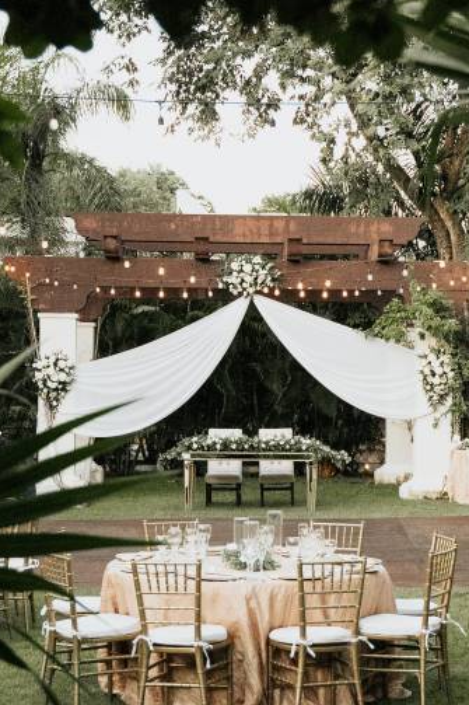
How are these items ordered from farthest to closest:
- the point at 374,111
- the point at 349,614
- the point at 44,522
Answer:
1. the point at 374,111
2. the point at 44,522
3. the point at 349,614

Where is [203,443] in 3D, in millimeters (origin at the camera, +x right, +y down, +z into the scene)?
(-367, 1095, 15299)

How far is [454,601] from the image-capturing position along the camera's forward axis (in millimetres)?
8966

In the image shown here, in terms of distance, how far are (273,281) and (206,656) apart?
9.34 meters

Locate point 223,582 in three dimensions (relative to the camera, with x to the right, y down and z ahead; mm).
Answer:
(-56, 1174, 6485)

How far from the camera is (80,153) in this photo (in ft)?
66.9

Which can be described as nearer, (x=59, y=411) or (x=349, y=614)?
(x=349, y=614)

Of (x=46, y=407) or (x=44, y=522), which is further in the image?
(x=46, y=407)

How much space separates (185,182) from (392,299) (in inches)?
408

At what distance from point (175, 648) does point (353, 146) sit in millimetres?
11611

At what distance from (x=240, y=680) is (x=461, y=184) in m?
11.4

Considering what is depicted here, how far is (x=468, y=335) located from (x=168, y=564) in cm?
1148

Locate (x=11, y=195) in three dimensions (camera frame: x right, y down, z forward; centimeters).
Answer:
(-329, -232, 1905)

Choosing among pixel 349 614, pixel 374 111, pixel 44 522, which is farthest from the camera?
pixel 374 111

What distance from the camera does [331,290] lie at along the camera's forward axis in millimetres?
16097

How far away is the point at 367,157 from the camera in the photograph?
56.0 feet

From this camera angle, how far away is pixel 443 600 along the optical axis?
22.3 ft

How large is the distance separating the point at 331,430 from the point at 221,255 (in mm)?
3997

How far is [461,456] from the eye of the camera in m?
14.9

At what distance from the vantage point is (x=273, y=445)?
15.3 m

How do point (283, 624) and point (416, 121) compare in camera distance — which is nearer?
point (283, 624)

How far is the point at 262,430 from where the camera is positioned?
15.8m

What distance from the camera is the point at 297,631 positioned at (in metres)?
6.23
